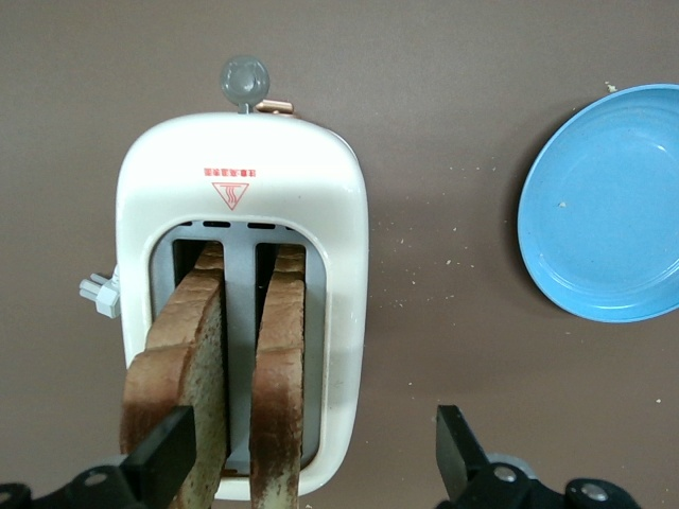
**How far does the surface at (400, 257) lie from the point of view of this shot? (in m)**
0.371 m.

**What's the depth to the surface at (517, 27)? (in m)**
0.323 m.

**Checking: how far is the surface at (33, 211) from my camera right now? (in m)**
0.354 m.

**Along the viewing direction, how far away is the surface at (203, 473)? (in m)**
0.183 m.

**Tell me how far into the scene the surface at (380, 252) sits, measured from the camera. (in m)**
0.369 m.

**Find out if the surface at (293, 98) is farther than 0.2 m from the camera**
Yes.

